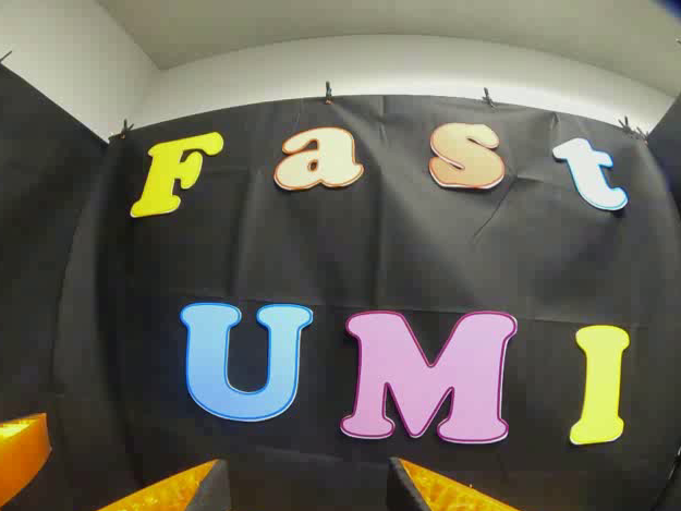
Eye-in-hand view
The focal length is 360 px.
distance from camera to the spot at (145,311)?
approximately 82.5 cm
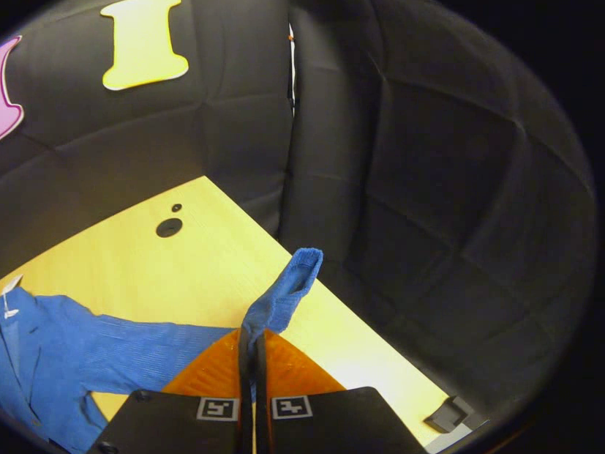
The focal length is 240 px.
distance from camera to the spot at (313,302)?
approximately 30.1 cm
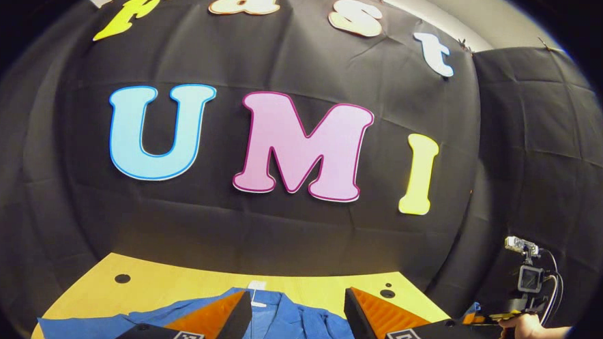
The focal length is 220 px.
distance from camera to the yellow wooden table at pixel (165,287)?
approximately 47.6 cm
